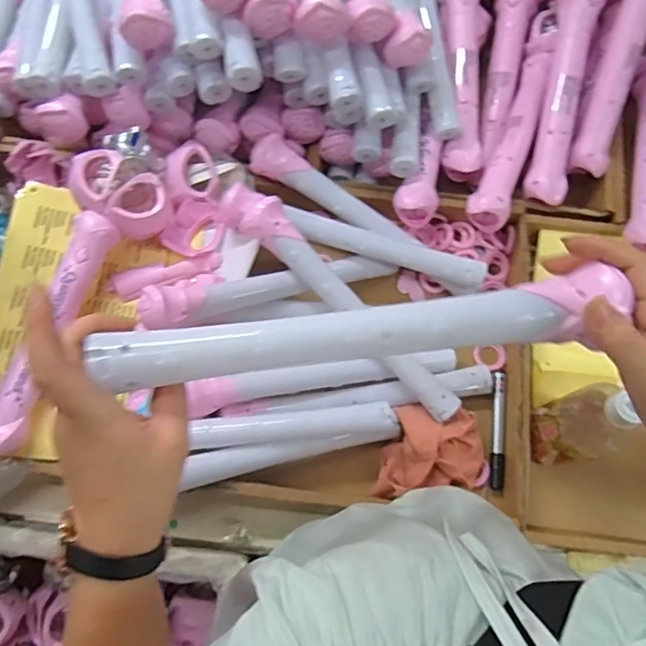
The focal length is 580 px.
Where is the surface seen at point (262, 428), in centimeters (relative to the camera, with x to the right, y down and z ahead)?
(-6.2, 10.8, 58.9)

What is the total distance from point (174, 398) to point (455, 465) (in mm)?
386

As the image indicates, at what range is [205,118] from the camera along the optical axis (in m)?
0.690

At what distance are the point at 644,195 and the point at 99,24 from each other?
0.658m

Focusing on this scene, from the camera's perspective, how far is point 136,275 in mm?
661

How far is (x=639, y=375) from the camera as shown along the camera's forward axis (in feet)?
1.031

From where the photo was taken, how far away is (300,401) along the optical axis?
2.090ft

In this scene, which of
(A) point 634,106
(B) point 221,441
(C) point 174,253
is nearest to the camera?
(B) point 221,441

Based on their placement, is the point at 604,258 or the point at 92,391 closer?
the point at 92,391

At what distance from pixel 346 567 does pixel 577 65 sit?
657 millimetres

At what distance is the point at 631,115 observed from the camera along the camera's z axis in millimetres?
745

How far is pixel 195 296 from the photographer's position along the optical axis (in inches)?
22.88

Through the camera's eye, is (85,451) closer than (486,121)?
Yes

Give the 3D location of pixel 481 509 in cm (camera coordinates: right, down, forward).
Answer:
(12.1, 14.3, 44.1)

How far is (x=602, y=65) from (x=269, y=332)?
2.027 ft

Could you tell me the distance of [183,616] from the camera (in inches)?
27.53

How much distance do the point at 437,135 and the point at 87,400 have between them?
55.0 cm

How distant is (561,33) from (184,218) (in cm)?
51.5

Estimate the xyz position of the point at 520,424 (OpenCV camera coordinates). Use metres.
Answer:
(0.214, 0.110, 0.623)

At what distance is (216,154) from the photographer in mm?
699

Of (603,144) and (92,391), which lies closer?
(92,391)

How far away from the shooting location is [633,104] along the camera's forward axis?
2.465ft

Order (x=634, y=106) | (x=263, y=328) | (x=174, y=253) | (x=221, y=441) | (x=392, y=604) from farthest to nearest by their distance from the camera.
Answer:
(x=634, y=106), (x=174, y=253), (x=221, y=441), (x=263, y=328), (x=392, y=604)
